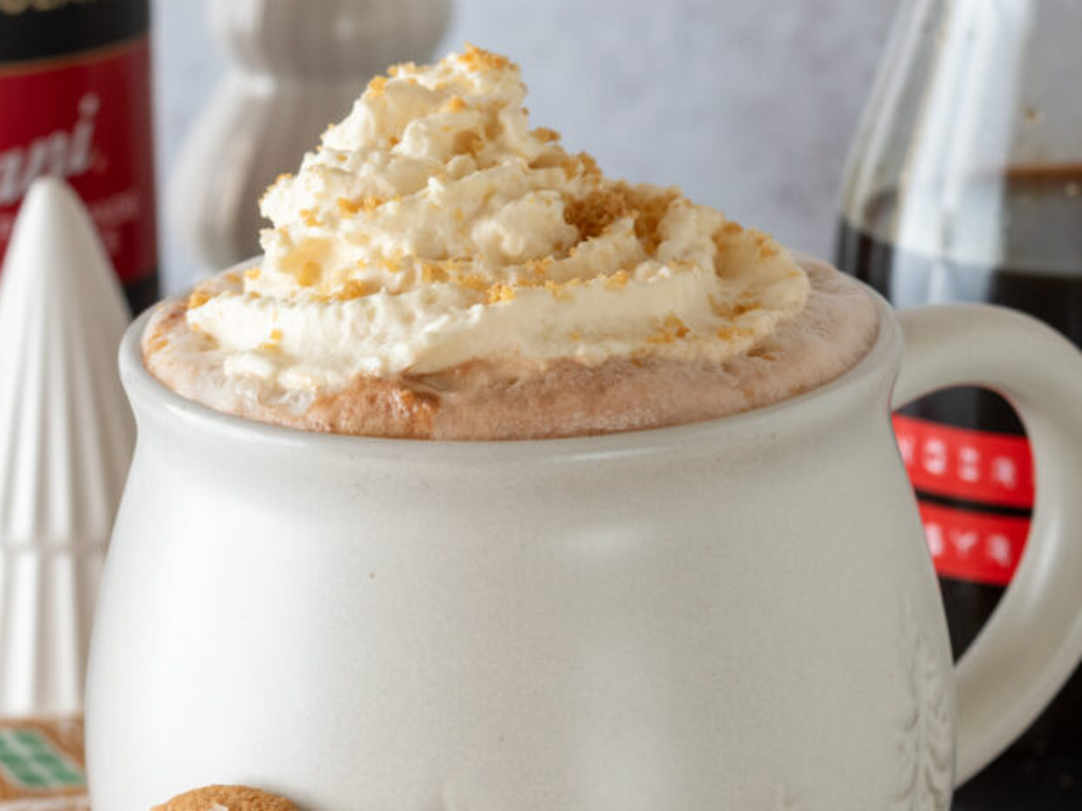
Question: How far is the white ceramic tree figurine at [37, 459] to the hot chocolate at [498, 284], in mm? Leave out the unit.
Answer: 196

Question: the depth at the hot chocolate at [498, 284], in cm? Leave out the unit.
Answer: 41

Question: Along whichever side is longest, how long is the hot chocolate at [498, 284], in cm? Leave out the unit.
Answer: 8

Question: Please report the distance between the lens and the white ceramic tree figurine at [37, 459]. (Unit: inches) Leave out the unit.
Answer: 23

